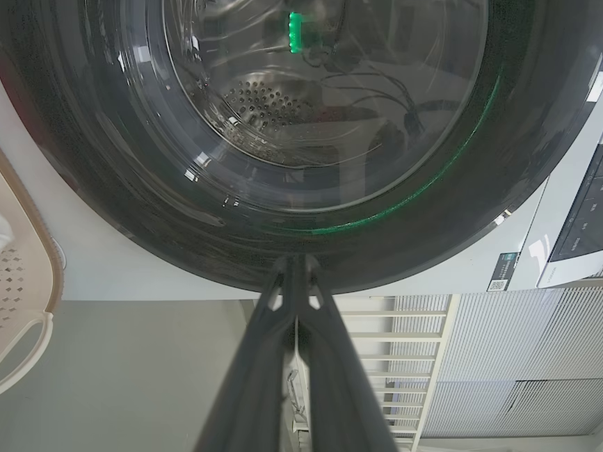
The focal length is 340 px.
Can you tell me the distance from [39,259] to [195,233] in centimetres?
22.0

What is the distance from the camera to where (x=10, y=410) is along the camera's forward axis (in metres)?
0.50

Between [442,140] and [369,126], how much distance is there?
0.255 feet

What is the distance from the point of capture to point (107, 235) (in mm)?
421

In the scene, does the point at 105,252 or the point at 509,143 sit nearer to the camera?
the point at 509,143

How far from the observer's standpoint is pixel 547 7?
25.8 cm

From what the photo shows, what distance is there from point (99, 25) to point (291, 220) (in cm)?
27.0

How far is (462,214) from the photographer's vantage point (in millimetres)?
344

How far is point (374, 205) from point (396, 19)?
0.620 ft

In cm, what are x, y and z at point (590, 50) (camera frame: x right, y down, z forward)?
(22.2, -13.5, 25.6)

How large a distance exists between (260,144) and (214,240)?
125 millimetres

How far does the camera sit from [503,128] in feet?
1.03

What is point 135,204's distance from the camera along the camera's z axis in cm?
37.3

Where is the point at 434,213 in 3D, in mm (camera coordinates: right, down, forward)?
(144, -14, 371)

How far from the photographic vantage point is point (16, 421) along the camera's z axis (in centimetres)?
51.4

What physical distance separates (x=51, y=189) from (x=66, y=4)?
21.3 cm

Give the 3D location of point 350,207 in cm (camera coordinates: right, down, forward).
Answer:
(5.9, -2.1, 40.6)

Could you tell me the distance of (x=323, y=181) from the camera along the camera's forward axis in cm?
40.6

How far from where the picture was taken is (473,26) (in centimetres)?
29.6
